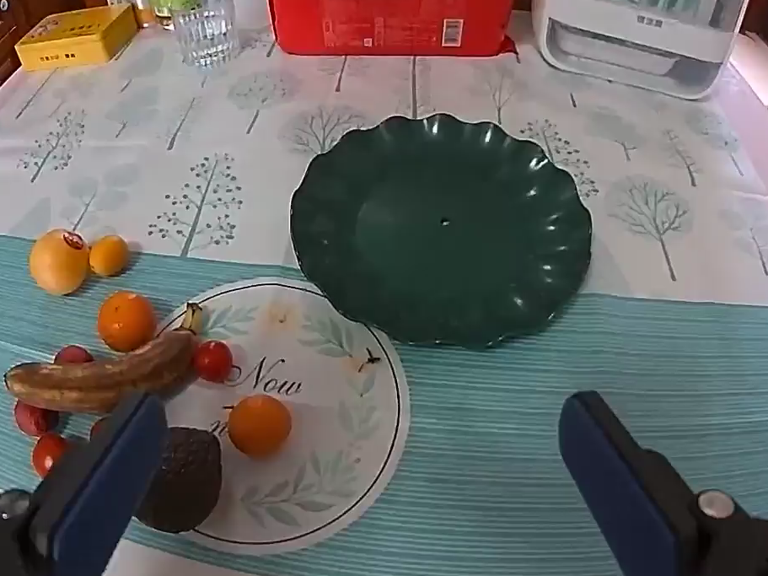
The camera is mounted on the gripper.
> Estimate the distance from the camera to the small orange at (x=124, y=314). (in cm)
Approximately 33.9 centimetres
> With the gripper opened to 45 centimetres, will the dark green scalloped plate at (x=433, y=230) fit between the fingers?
Yes
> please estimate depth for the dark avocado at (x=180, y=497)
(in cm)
Approximately 25.1 centimetres
